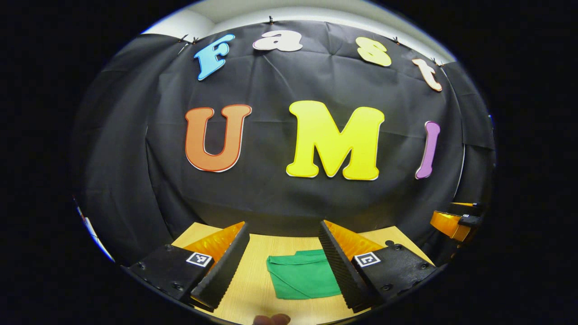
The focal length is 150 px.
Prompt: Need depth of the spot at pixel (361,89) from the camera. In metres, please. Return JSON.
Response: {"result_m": 0.481}

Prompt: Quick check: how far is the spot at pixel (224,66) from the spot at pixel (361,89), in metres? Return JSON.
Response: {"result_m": 0.656}

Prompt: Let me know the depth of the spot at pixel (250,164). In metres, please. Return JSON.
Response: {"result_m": 0.520}

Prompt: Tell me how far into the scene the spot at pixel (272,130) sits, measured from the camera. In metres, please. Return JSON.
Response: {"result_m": 0.509}

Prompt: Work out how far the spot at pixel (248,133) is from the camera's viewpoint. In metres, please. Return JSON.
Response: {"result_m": 0.513}

